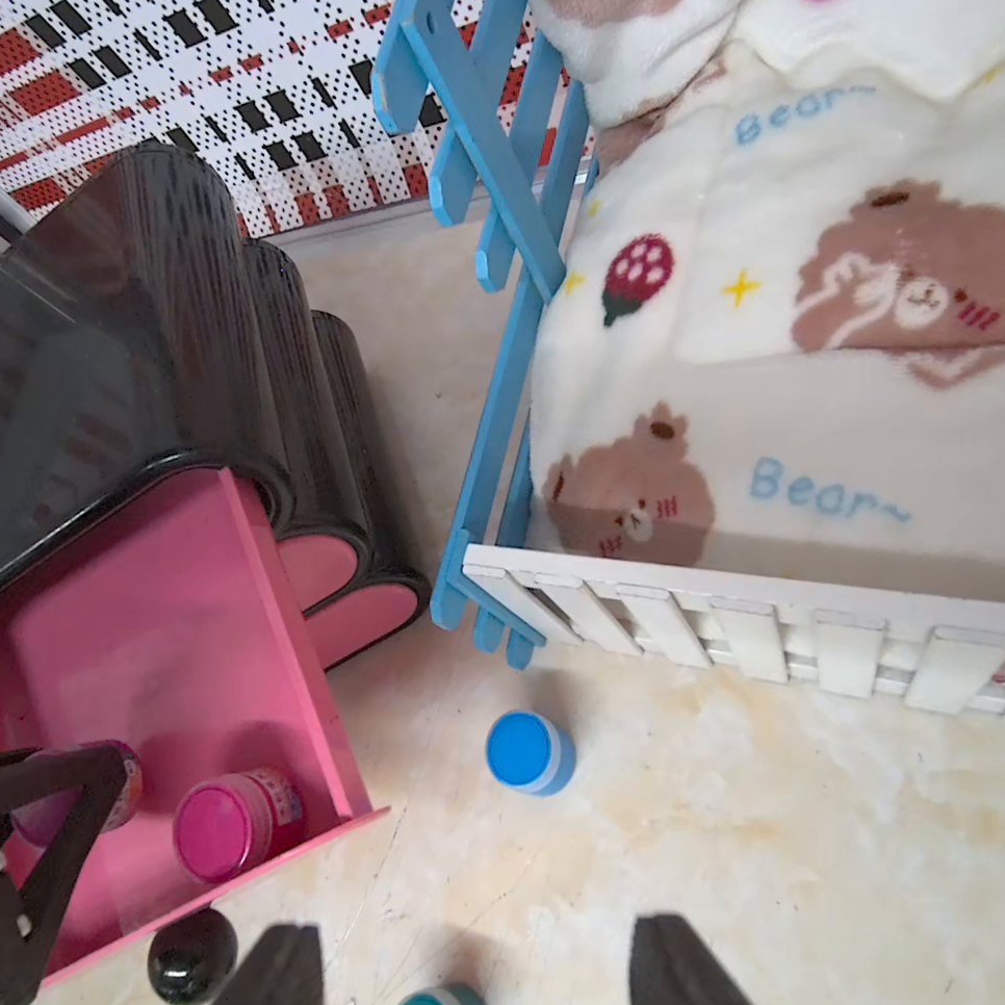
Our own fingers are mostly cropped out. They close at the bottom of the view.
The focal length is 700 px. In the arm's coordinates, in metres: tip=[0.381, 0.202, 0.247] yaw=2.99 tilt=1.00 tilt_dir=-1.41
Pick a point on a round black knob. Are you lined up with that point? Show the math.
Round black knob: pixel (191, 957)
Spot straight below the gripper: (716, 961)
Offset right in the image ~ -0.160 m
Offset up in the image ~ 0.000 m
Image right, in the arm's axes = (cos(yaw), sin(yaw)) = (cos(2.99), sin(2.99)) = (-0.989, 0.151)
Image up, in the arm's axes = (-sin(yaw), cos(yaw)) = (-0.151, -0.989)
Move = offset right * image right + offset up * image up = -0.160 * (-0.989, 0.151) + 0.000 * (-0.151, -0.989) = (0.158, -0.024) m
New position = tip + move = (0.381, 0.202) + (0.158, -0.024) = (0.539, 0.178) m
Distance to move = sqrt(0.158**2 + (-0.024)**2) = 0.160 m
Lined up (within 0.02 m)? 0.160 >= 0.02, so no
